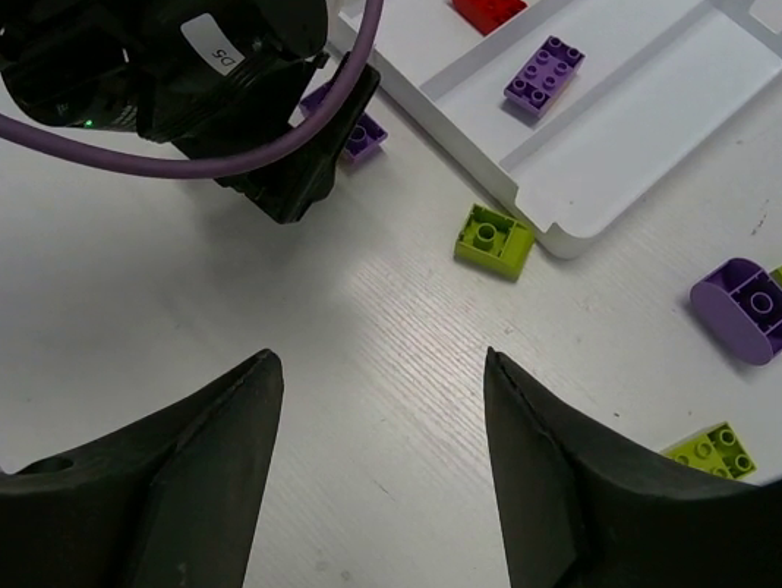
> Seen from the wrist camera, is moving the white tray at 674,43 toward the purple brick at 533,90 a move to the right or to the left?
left
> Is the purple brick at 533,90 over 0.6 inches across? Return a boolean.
True
